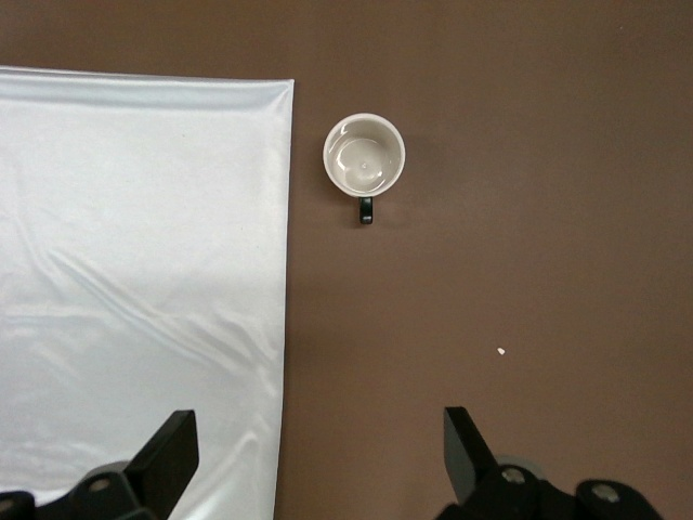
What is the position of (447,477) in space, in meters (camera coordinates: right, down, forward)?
(0.141, 0.308, 0.594)

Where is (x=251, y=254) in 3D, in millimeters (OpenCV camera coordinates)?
(-137, -11, 591)

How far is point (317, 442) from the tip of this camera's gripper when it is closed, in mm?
494

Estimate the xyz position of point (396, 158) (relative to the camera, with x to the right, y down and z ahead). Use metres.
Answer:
(0.062, -0.133, 0.544)

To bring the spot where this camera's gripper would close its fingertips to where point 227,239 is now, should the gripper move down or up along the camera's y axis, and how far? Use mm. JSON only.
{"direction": "up", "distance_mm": 90}

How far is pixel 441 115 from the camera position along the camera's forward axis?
1.883 ft

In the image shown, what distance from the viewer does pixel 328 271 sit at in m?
0.59

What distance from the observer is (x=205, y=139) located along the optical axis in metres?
0.58

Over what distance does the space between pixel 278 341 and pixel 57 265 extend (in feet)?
1.10

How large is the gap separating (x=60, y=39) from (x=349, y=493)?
76.6cm

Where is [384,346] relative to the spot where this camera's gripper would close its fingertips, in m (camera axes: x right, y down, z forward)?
(0.062, 0.061, 0.437)

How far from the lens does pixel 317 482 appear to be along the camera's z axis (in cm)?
61.6

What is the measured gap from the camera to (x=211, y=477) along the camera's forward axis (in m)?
0.59

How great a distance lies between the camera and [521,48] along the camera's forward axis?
55.9 centimetres

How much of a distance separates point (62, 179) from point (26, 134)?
7.8cm

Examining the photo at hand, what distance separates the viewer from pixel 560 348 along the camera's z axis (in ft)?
1.95

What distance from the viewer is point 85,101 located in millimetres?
569

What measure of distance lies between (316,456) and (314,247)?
30.7 centimetres

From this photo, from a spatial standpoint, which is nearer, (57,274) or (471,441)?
(471,441)

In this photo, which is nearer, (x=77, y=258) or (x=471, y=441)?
(x=471, y=441)

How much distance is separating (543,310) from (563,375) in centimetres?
9.9

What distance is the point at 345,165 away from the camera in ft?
1.84

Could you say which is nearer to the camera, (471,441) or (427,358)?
(471,441)

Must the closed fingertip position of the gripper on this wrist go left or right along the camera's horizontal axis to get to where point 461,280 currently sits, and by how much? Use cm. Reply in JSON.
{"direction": "right", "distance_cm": 16.9}

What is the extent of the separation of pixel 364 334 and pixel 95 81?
0.51m
